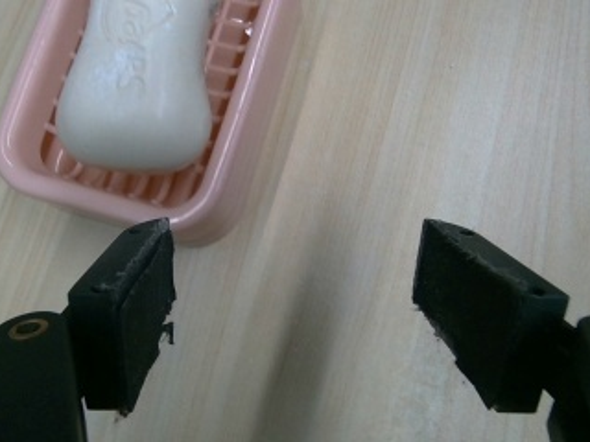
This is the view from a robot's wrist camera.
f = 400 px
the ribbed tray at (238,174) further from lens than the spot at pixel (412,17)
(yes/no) No.
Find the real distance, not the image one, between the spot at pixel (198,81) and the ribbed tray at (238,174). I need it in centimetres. 3.3 cm.
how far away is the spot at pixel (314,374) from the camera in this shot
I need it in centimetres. 14.8 cm.
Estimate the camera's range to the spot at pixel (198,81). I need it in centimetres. 12.4 cm.
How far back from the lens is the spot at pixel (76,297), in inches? 2.5 in.
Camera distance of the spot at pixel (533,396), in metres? 0.075 m.
